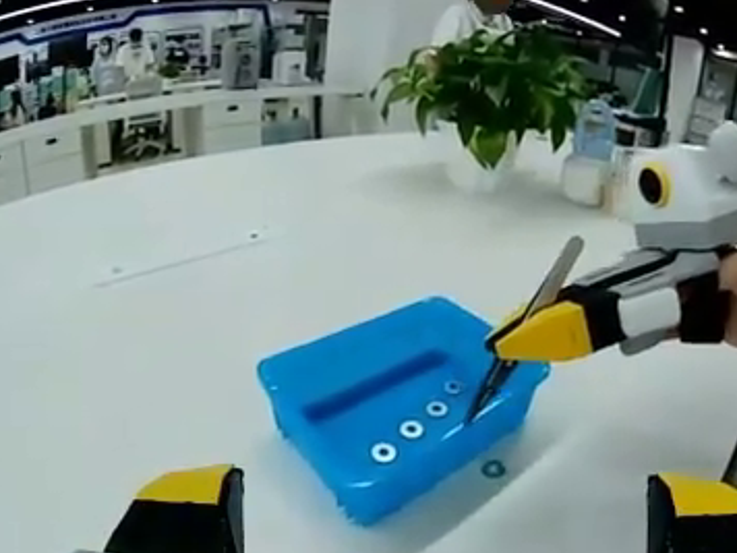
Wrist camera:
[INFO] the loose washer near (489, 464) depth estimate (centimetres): 26.8
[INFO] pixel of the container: (334, 375)
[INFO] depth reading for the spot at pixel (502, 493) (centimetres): 24.6
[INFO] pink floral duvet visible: no
